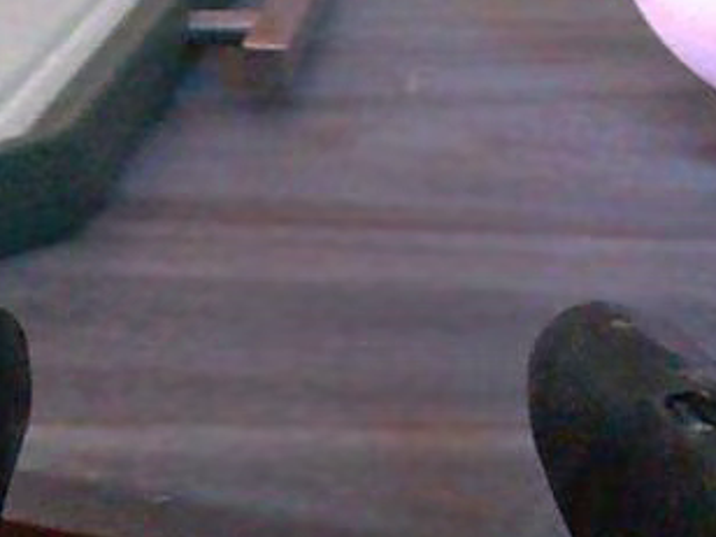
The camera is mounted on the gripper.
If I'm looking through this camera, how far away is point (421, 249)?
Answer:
Looks like 0.191 m.
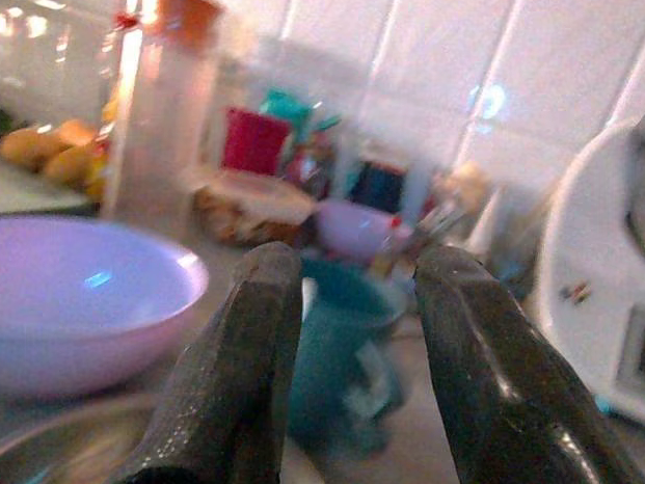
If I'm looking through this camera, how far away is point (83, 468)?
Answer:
Looks like 0.173 m.
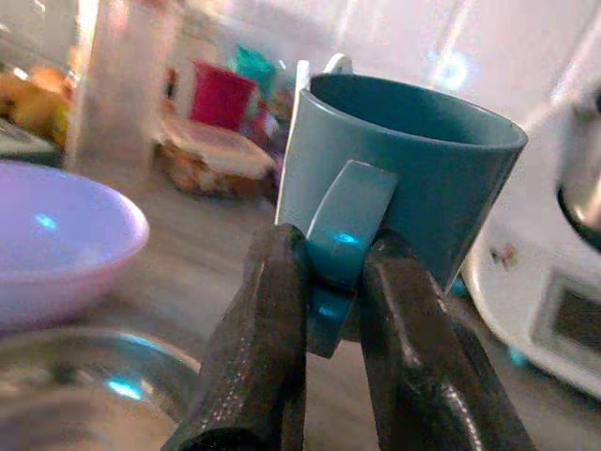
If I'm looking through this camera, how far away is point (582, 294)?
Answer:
Looks like 0.350 m.
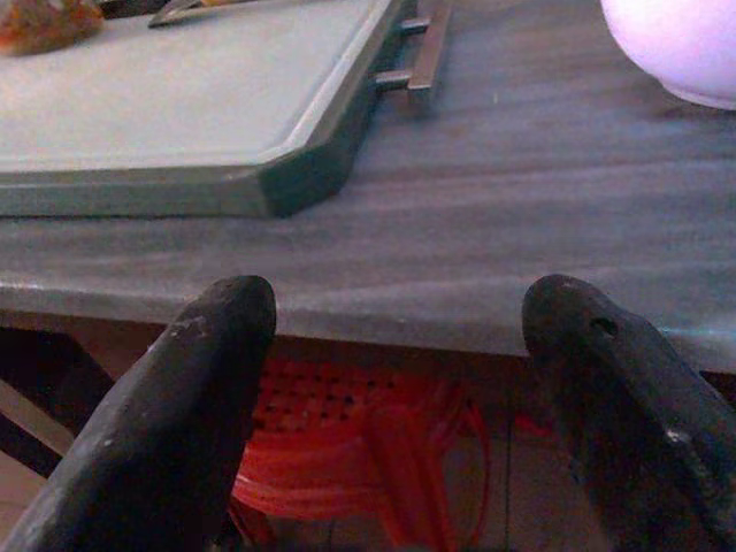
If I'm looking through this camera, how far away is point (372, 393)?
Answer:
Looks like 0.447 m.
